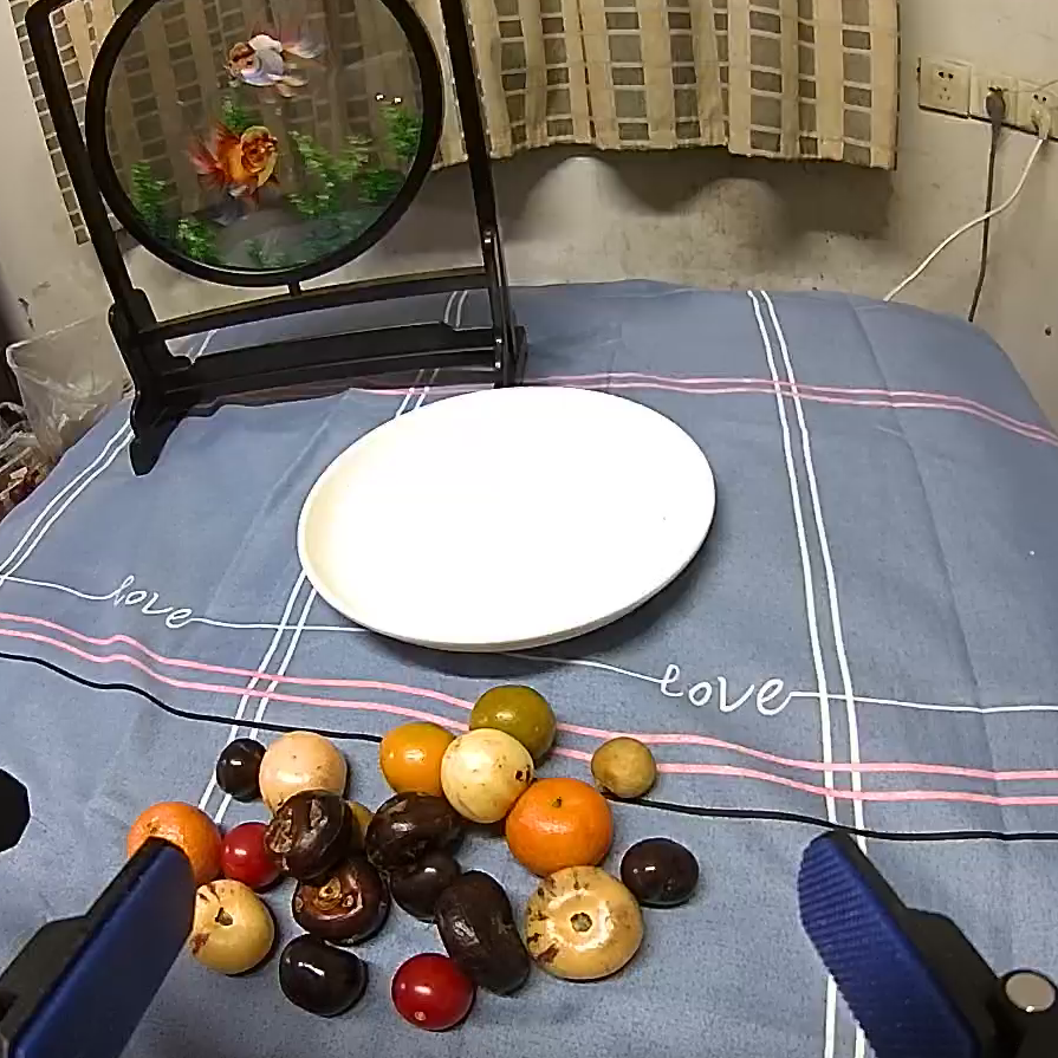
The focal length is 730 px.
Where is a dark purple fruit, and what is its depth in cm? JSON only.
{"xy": [322, 978], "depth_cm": 26.2}
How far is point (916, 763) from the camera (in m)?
0.30
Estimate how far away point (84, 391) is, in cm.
114.1
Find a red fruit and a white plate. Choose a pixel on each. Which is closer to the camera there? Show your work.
Red fruit: at (434, 994), depth ≈ 25.1 cm
White plate: at (499, 519), depth ≈ 46.4 cm
Comparison: 25.1 < 46.4
Closer: red fruit
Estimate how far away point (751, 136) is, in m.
0.75
